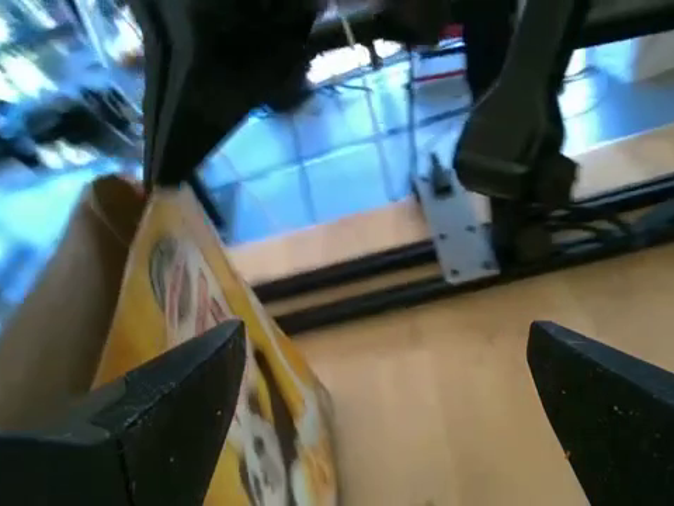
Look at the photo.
camera range to the spot at (655, 73)	79.4 inches
the spot at (500, 316) or the spot at (96, 127) farther away	The spot at (96, 127)
farther of the spot at (663, 66) and the spot at (614, 371)	The spot at (663, 66)
the spot at (340, 349) depth from viewpoint	17.1 inches
sensor-to-spot at (556, 203) distance	14.5 inches
distance the spot at (663, 66) to the spot at (96, 127)	94.6 inches
